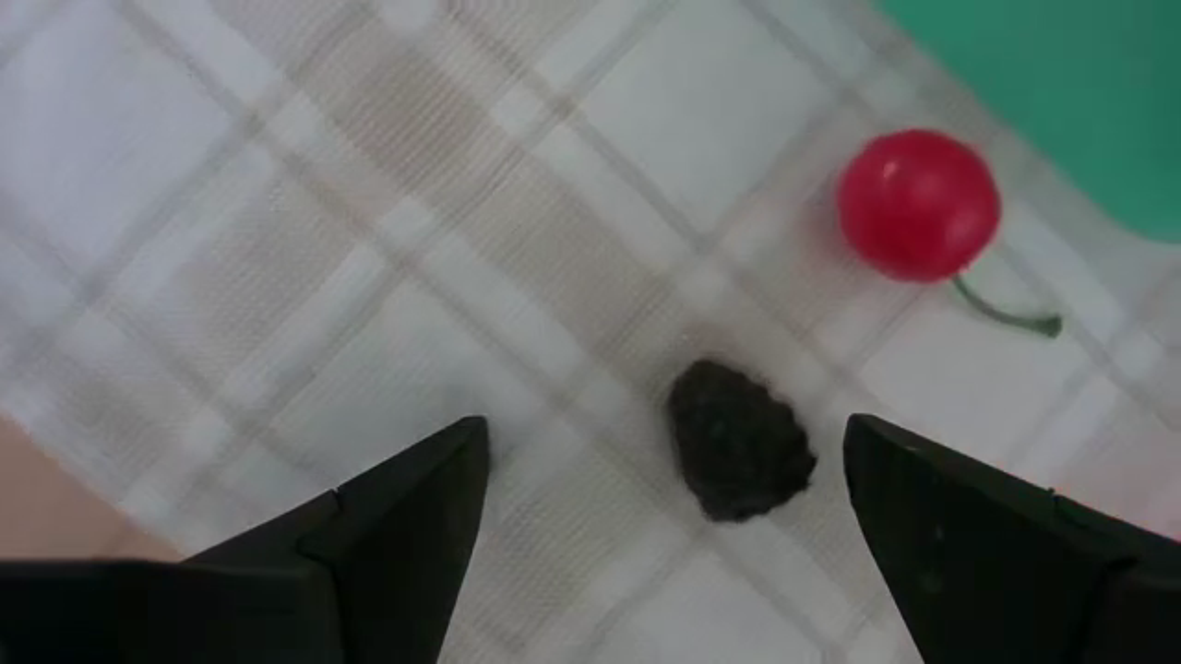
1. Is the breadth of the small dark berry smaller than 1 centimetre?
no
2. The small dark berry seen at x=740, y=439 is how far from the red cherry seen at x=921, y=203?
4.7 centimetres
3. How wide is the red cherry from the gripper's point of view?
2.5 centimetres
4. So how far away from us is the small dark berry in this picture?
9.6 centimetres
